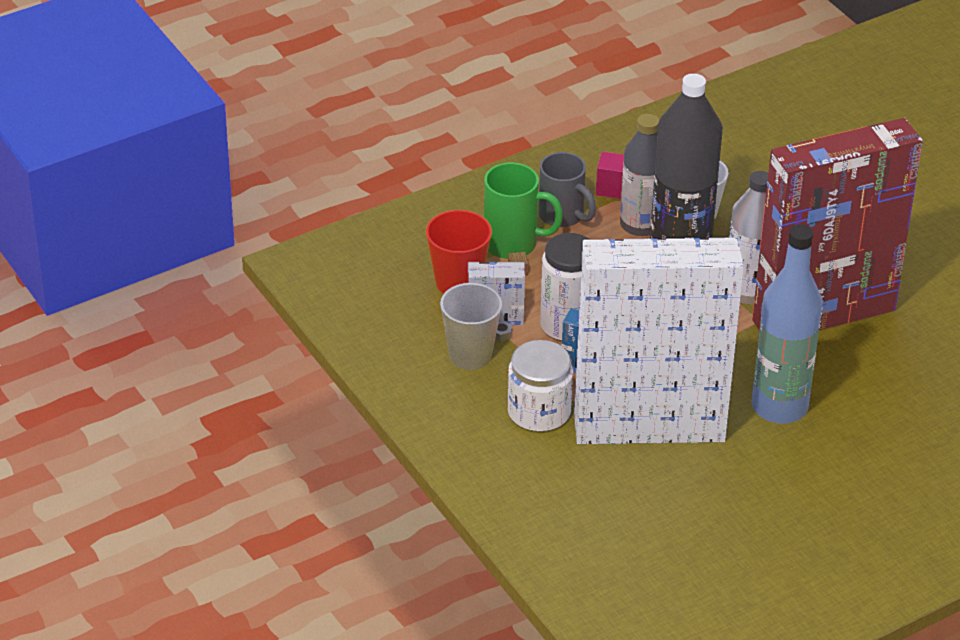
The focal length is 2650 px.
The cup at pixel [470, 323] lies at roughly 350 cm from the camera.
Along the camera's viewing axis, the bottle at pixel [686, 166] is 358 cm out.
The Euclidean distance from the bottle at pixel [686, 166] to the cup at pixel [470, 323] measures 37 cm.
Point [845, 291] is at a depth of 360 cm.
The picture puts the jar at pixel [540, 385] at a depth of 343 cm.
The segment joining point [845, 291] and the mug at pixel [515, 209] has a length of 47 cm.
The camera is separated from the mug at pixel [515, 209] by 368 cm.
Point [370, 144] appears at a camera distance of 510 cm.
